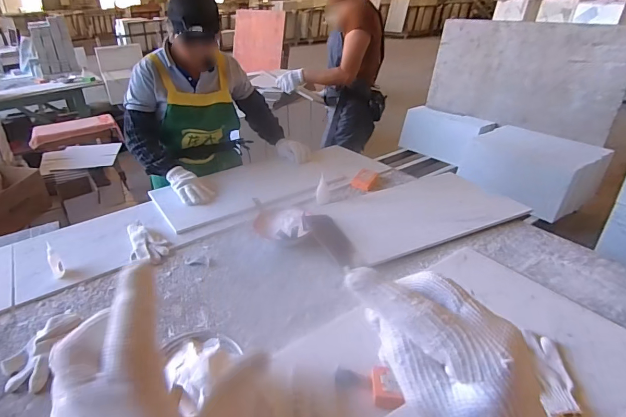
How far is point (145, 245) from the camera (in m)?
1.079
